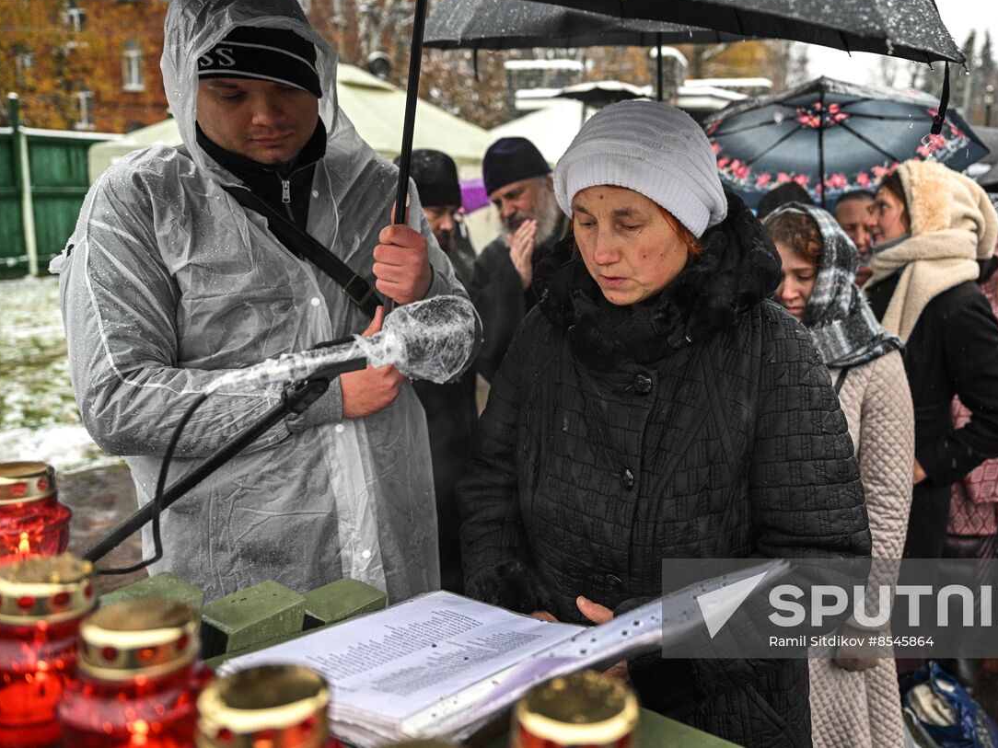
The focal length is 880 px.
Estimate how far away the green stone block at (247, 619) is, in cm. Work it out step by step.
Endpoints: (203, 630), (305, 604)
Real size ≈ 14.5 cm
Size in the image = sqrt((305 - 203)^2 + (630 - 604)^2) = 105 px
Distance = focal length * real size / size in the image = 880 * 14.5 / 105 = 121.5 cm
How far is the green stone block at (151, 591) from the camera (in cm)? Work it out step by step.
Endpoints: (101, 596), (203, 605)
Real size ≈ 14.0 cm
Size in the image = sqrt((203 - 101)^2 + (605 - 596)^2) = 102 px
Distance = focal length * real size / size in the image = 880 * 14.0 / 102 = 120.8 cm
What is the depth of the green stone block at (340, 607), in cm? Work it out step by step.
Endpoints: (305, 618), (385, 593)
Real size ≈ 12.6 cm
Size in the image = sqrt((385 - 305)^2 + (618 - 593)^2) = 84 px
Distance = focal length * real size / size in the image = 880 * 12.6 / 84 = 132.0 cm
